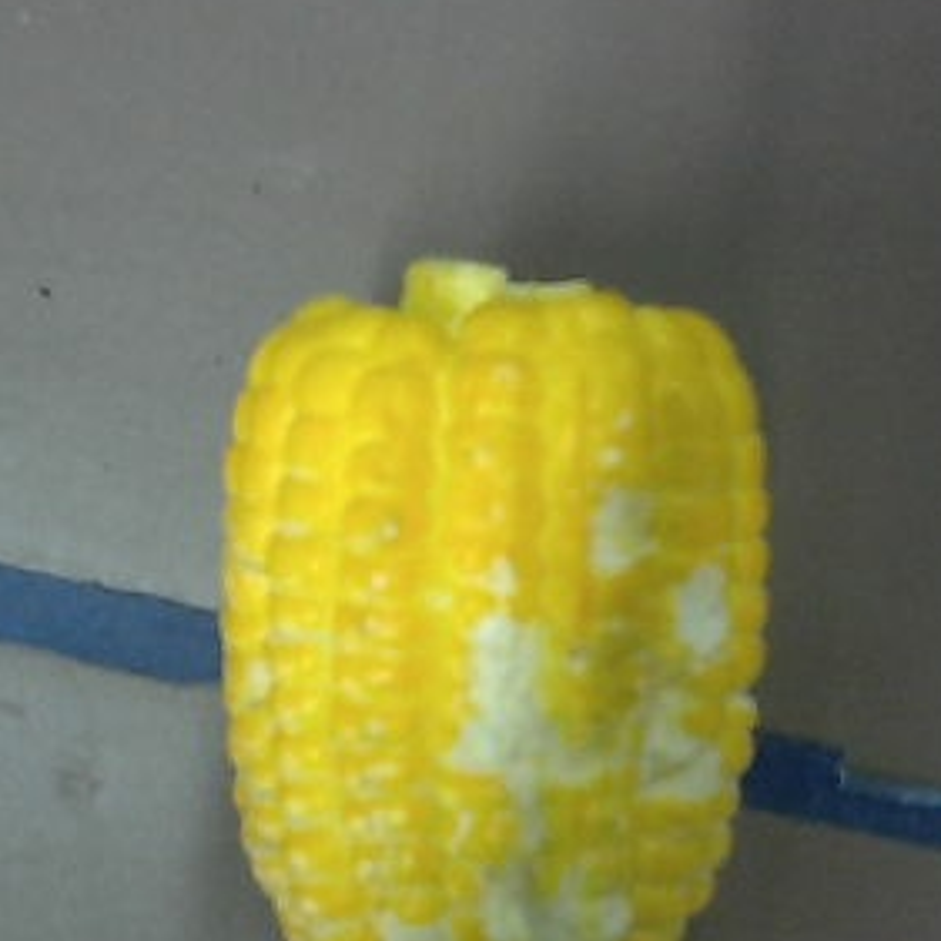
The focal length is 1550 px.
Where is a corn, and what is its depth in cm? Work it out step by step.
Position in the image: (497, 507)
Edge pixels: (237, 770), (736, 787)
Size in the image = √((736 − 237)² + (787 − 770)²) = 499 px
Physical size ≈ 4.4 cm
Distance from the camera = focal length × physical size / size in the image = 1550 × 4.4 / 499 = 13.7 cm
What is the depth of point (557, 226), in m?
0.193
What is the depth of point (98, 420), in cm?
19.5
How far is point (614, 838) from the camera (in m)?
0.132
